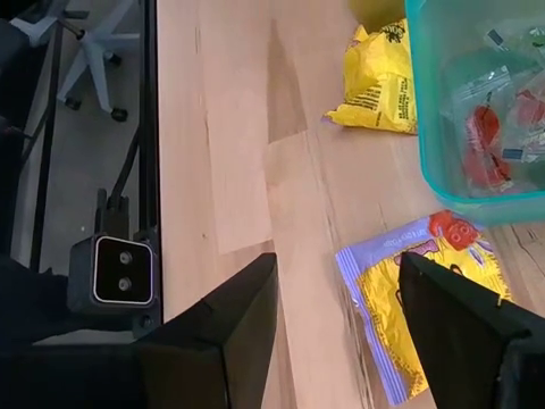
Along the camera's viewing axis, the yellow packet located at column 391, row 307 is 0.185 meters out.
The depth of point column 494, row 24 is 0.187 meters.
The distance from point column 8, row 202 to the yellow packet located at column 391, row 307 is 2.231 meters.
